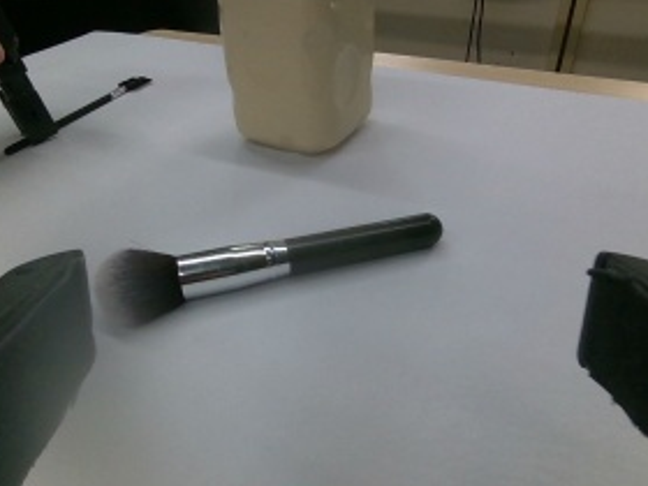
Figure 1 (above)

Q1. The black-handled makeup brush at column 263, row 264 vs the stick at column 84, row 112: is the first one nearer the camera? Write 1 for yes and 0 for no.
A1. 1

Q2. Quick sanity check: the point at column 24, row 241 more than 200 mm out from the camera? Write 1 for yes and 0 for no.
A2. 1

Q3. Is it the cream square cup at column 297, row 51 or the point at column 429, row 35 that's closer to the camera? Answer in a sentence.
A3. The cream square cup at column 297, row 51 is closer to the camera.

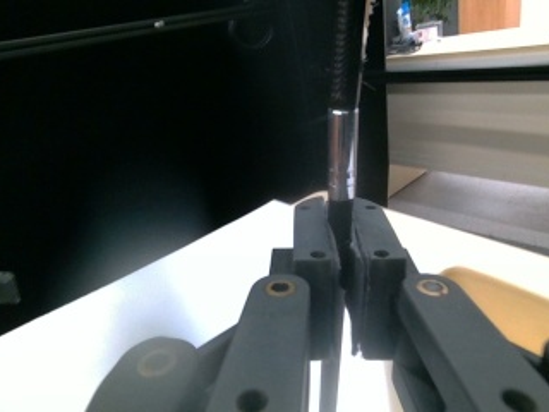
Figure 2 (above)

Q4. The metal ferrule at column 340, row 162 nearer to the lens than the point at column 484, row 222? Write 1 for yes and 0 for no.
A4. 1

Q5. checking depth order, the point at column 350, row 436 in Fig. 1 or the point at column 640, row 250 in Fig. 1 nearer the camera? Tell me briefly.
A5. Closer: the point at column 350, row 436 in Fig. 1

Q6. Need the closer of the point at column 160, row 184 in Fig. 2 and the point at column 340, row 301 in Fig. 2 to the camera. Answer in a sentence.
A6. It looks like the point at column 340, row 301 in Fig. 2 is nearer.

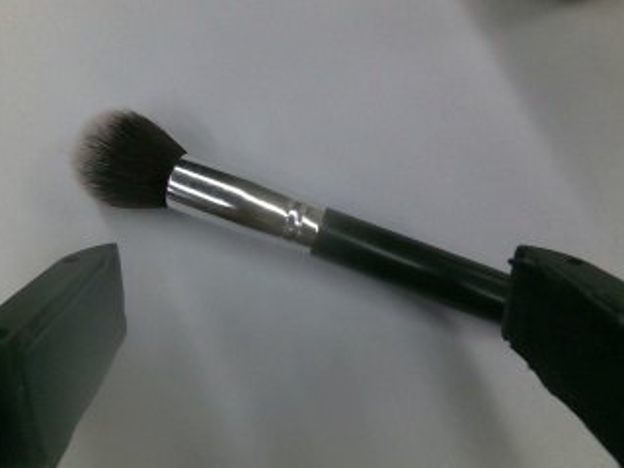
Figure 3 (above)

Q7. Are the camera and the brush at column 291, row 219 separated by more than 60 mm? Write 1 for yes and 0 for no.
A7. 1

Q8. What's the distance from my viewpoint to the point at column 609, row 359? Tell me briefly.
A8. Looks like 72 mm.

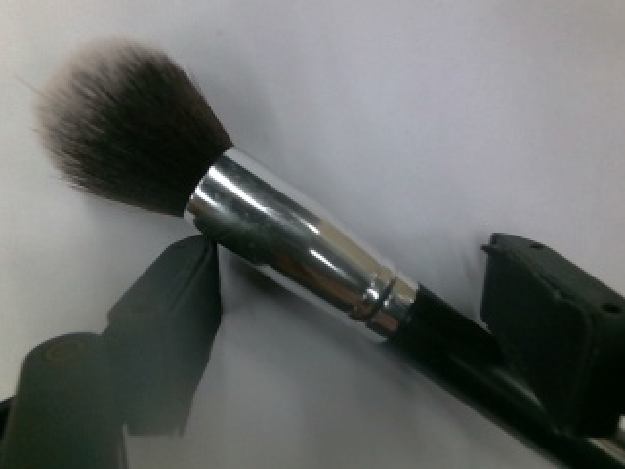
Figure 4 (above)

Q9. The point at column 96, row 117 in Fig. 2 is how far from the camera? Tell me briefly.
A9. 1084 mm or so.

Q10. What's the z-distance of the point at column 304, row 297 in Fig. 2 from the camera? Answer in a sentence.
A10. The camera is 68 mm from the point at column 304, row 297 in Fig. 2.

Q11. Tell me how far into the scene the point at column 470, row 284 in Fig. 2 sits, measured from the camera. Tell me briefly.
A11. 213 mm, roughly.

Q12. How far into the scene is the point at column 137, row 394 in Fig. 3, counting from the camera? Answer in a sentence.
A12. The point at column 137, row 394 in Fig. 3 sits about 149 mm away.

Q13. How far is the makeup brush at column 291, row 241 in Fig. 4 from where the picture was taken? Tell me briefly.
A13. Estimated at 89 mm.

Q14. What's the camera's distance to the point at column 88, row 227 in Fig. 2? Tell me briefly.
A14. 1129 mm, roughly.

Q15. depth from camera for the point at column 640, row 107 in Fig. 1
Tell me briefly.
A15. Looks like 373 mm.

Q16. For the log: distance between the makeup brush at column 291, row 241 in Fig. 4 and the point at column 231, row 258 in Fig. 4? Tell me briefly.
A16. About 25 mm, straight-line.

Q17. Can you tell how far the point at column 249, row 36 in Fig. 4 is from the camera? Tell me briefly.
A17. Looks like 101 mm.

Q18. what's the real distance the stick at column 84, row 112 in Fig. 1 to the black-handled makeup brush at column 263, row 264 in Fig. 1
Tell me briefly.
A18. Around 287 mm, point to point.

